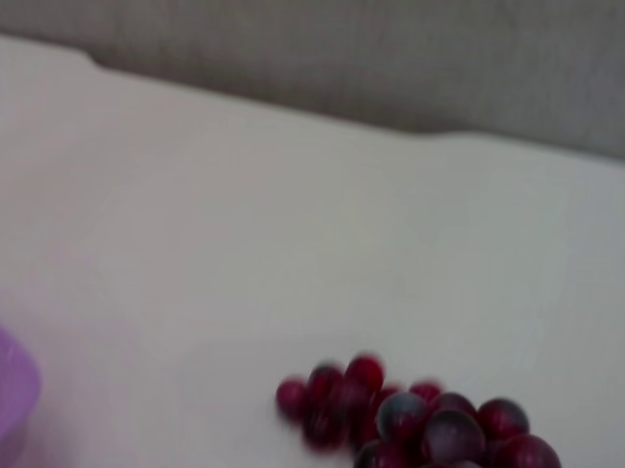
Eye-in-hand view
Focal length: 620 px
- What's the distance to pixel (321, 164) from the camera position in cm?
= 49.7
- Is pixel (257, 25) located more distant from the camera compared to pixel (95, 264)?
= yes
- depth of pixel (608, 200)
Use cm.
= 48.4
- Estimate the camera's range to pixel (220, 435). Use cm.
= 33.6
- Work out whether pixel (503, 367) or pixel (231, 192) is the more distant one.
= pixel (231, 192)
